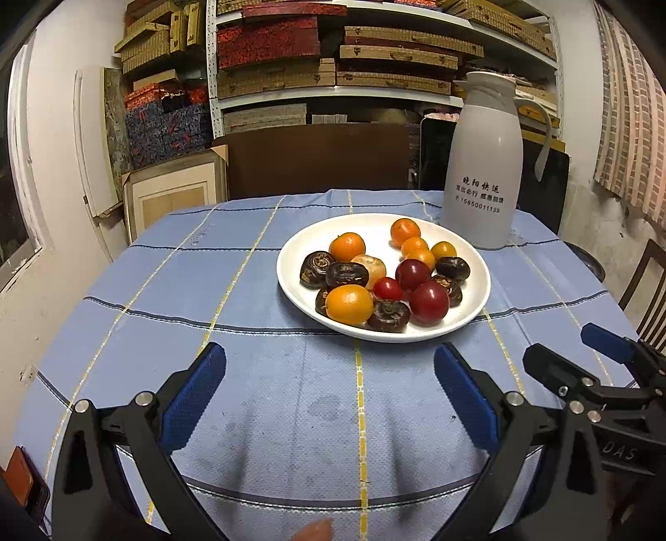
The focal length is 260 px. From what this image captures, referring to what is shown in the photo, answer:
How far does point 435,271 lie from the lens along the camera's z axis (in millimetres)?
293

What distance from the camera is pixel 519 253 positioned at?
36.3 centimetres

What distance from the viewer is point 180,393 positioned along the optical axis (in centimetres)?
7.1

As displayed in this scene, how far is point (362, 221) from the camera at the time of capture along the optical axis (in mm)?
398

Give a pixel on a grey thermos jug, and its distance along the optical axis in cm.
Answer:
(483,167), 31.5 cm

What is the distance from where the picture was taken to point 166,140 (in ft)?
3.34

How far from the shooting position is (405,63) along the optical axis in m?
0.81

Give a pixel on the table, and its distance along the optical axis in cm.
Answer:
(291, 395), 19.5 cm

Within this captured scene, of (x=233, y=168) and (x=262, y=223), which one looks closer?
(x=262, y=223)

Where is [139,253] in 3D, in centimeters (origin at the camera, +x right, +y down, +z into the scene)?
(-37.4, -4.1, 40.2)

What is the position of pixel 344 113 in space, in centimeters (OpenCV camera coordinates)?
(6.9, -74.9, 102.5)

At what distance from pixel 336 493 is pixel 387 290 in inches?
7.60

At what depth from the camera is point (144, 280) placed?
13.10 inches

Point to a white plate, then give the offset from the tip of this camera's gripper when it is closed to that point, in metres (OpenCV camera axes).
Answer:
(470, 316), offset (0.131, 0.005, 0.077)

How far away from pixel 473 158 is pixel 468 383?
1.209ft

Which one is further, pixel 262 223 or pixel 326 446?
pixel 262 223

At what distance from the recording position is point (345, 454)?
0.15 metres

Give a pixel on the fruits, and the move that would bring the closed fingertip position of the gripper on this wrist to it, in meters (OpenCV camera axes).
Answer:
(381, 272), offset (0.057, -0.037, 0.146)

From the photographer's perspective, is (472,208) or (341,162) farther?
(341,162)

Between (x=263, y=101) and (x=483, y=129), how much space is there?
3.240 feet

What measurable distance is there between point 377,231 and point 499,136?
25.6 cm
